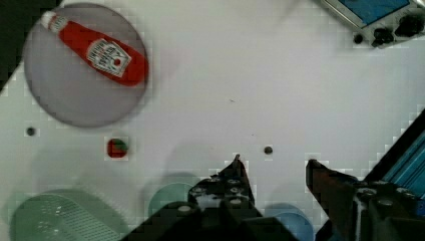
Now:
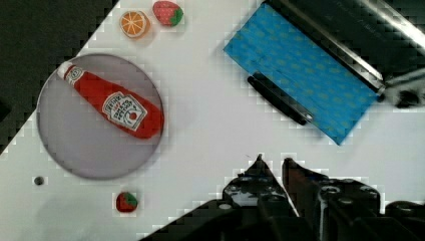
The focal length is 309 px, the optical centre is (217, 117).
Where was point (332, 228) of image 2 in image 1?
on the gripper
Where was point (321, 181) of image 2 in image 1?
on the gripper
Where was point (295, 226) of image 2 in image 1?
on the gripper
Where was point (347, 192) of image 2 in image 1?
on the gripper
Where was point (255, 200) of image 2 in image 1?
on the gripper
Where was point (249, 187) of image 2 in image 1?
on the gripper
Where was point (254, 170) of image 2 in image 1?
on the gripper
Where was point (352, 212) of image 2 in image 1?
on the gripper
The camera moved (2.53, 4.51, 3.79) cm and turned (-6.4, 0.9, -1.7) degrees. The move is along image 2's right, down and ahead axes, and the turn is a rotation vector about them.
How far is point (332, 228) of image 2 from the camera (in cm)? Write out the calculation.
In image 1: it moves with the camera, so can't triangulate
Depth by eye ≈ 11.9 cm
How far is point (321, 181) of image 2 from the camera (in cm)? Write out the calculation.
In image 1: it moves with the camera, so can't triangulate
Depth by eye ≈ 13.8 cm
